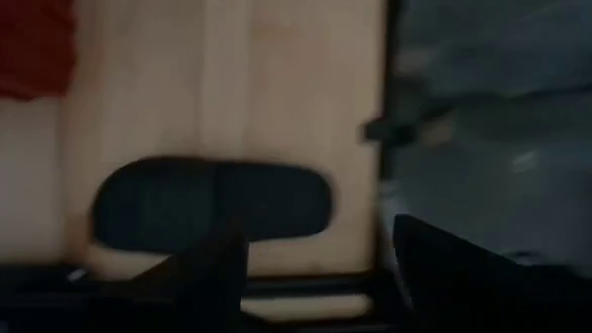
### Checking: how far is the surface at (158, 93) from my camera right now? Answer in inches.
13.4 in.

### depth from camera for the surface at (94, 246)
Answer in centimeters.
32.7 cm.

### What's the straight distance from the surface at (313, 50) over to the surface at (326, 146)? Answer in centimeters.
11.2 cm.

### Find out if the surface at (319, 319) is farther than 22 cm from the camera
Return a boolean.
True

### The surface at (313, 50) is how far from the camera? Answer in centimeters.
38.1 cm.

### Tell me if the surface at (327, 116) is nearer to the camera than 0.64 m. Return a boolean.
True

